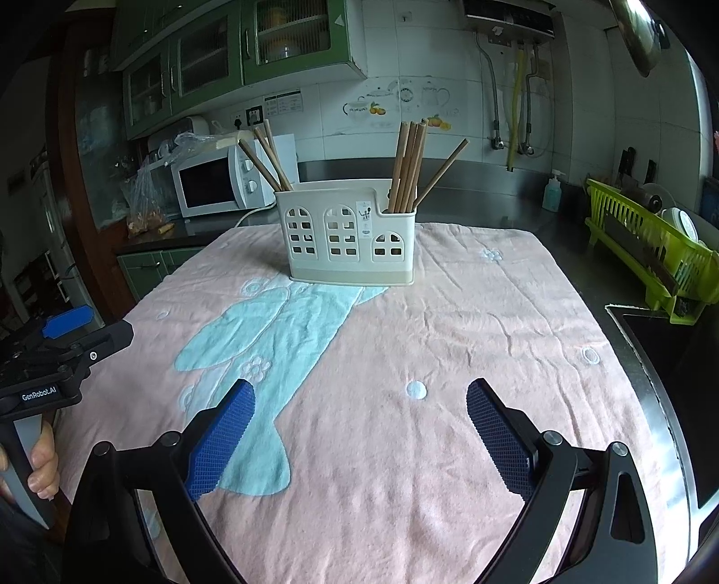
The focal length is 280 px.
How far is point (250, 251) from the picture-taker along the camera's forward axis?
0.545 m

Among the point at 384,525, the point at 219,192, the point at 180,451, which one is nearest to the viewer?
the point at 180,451

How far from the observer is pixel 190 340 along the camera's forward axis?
1.068 ft

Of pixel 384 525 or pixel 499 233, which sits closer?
pixel 384 525

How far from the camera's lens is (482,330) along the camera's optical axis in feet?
1.001

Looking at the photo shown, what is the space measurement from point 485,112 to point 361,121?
505 mm

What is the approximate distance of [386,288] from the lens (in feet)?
1.303

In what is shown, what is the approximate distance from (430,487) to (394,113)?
1161 mm

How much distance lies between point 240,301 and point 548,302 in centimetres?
46.0

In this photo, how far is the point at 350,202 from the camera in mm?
336

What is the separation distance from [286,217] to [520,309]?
0.351 meters

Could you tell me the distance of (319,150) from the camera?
3.419 ft

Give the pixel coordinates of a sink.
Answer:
[665,342]

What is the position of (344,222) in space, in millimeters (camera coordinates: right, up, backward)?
(-18, 110, -353)

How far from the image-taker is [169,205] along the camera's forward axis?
3.349 feet

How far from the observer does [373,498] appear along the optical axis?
0.556 ft

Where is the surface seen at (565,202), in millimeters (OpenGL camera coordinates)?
(775, 386, -764)

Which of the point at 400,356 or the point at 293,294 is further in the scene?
the point at 293,294
